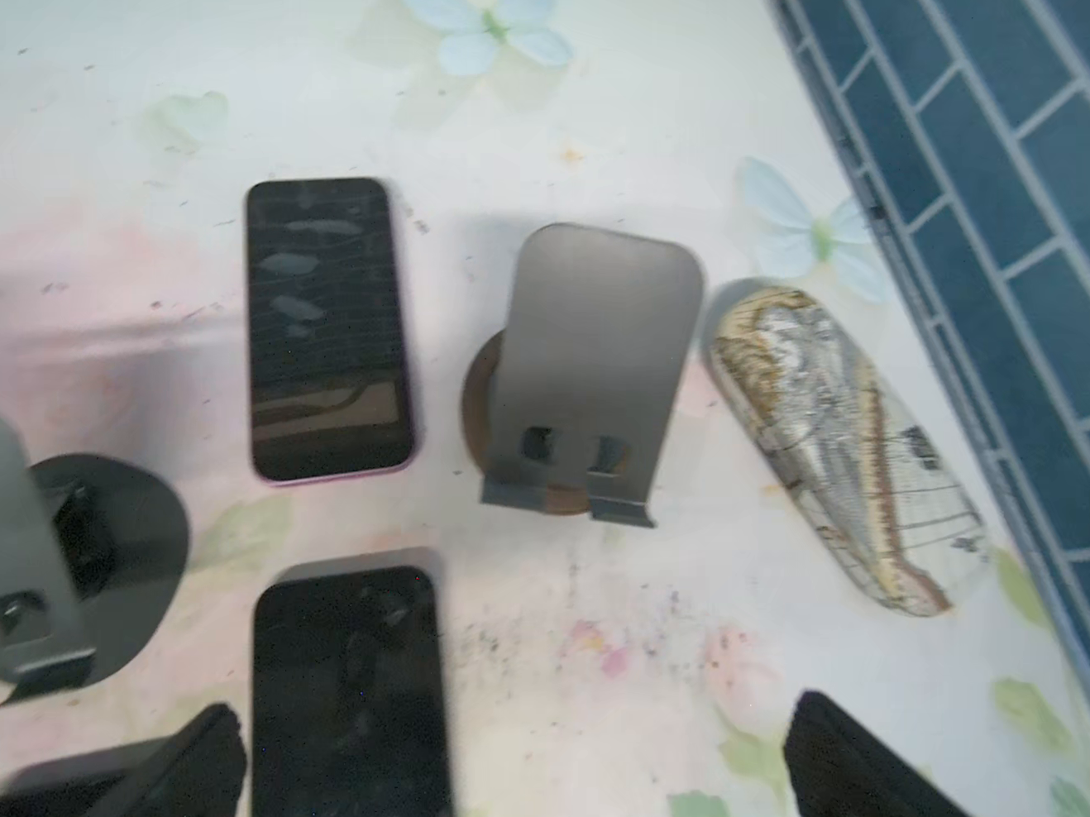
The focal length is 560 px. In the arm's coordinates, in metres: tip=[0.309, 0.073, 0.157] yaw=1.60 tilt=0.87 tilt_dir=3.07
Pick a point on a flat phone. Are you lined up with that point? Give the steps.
Flat phone: pixel (353, 712)
Spot straight below the gripper: (458, 685)
Offset right in the image ≈ -0.039 m
Offset up in the image ≈ -0.008 m
Image right, in the arm's axes = (cos(yaw), sin(yaw)) = (cos(1.60), sin(1.60)) = (-0.029, 1.000)
Image up, in the arm's axes = (-sin(yaw), cos(yaw)) = (-1.000, -0.029)
Move = offset right × image right + offset up × image up = -0.039 × (-0.029, 1.000) + (-0.008) × (-1.000, -0.029) = (0.009, -0.039) m
Target = tip + move = (0.309, 0.073) + (0.009, -0.039) = (0.318, 0.034) m
Distance to move = √(0.009² + (-0.039)²) = 0.040 m
Lined up (within 0.02 m)? 0.040 ≥ 0.02, so no
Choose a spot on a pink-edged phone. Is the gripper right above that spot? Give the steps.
Pink-edged phone: pixel (326, 325)
Spot straight below the gripper: (458, 685)
Offset right in the image ≈ -0.067 m
Offset up in the image ≈ 0.145 m
Image right, in the arm's axes = (cos(yaw), sin(yaw)) = (cos(1.60), sin(1.60)) = (-0.029, 1.000)
Image up, in the arm's axes = (-sin(yaw), cos(yaw)) = (-1.000, -0.029)
Move = offset right × image right + offset up × image up = -0.067 × (-0.029, 1.000) + 0.145 × (-1.000, -0.029) = (-0.143, -0.071) m
Target = tip + move = (0.309, 0.073) + (-0.143, -0.071) = (0.166, 0.002) m
Distance to move = √((-0.143)² + (-0.071)²) = 0.160 m
Lined up (within 0.02 m)? 0.160 ≥ 0.02, so no
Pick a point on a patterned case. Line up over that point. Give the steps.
Patterned case: pixel (843, 447)
Spot straight below the gripper: (458, 685)
Offset right in the image ≈ 0.172 m
Offset up in the image ≈ 0.092 m
Image right, in the arm's axes = (cos(yaw), sin(yaw)) = (cos(1.60), sin(1.60)) = (-0.029, 1.000)
Image up, in the arm's axes = (-sin(yaw), cos(yaw)) = (-1.000, -0.029)
Move = offset right × image right + offset up × image up = 0.172 × (-0.029, 1.000) + 0.092 × (-1.000, -0.029) = (-0.097, 0.169) m
Target = tip + move = (0.309, 0.073) + (-0.097, 0.169) = (0.212, 0.242) m
Distance to move = √((-0.097)² + 0.169²) = 0.195 m
Lined up before moving (within 0.02 m)? 0.195 ≥ 0.02, so no
